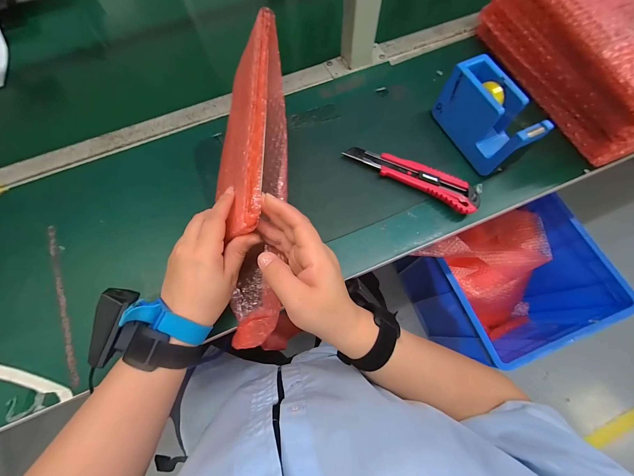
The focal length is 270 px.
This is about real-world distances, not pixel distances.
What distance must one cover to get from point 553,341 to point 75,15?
132.1 cm

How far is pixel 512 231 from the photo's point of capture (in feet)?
2.81

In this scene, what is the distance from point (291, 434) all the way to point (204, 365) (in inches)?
13.99

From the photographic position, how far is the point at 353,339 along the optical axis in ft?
0.79

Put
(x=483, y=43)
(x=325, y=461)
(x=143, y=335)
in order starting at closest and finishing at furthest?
1. (x=325, y=461)
2. (x=143, y=335)
3. (x=483, y=43)

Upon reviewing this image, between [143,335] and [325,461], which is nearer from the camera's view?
[325,461]

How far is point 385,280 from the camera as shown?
41.19 inches

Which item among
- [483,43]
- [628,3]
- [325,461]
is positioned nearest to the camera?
[325,461]

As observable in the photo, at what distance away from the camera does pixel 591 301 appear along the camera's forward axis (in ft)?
2.38

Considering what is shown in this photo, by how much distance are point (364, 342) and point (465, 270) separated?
71.8cm

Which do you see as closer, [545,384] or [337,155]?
[337,155]

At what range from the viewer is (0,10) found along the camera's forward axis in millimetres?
471

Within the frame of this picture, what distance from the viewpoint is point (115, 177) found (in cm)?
37.6

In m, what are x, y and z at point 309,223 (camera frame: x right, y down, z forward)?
(-0.007, -0.013, 0.240)

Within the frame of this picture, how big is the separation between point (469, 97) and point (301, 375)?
398 mm

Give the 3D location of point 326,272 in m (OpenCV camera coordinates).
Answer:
(0.008, 0.030, 0.230)

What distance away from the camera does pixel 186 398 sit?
456 mm

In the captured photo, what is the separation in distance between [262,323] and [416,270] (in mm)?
779

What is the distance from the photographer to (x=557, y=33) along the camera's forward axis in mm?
347

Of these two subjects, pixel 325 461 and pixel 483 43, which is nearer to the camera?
pixel 325 461

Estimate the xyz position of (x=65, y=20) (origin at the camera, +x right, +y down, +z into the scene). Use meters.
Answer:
(-0.553, -0.479, 0.588)

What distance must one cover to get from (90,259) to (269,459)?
326 millimetres

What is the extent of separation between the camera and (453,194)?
0.34 meters
